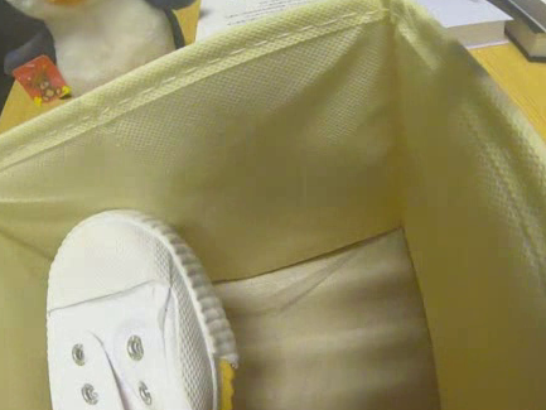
Estimate the distance between the camera and point (477,167). (in cm) Just the number. -> 10.3
Now find how far point (400,231) is from point (477,167). (in cm) Just the number. -> 12.7
How far does the camera sit from point (400,231)? (in cm) Just the number. -> 22.5
I want to know how far point (61,211) is from the camera. (in cm) Just the number. -> 16.5
Point (468,145) to point (275,392), how far? (in cm) Just the number. -> 18.0
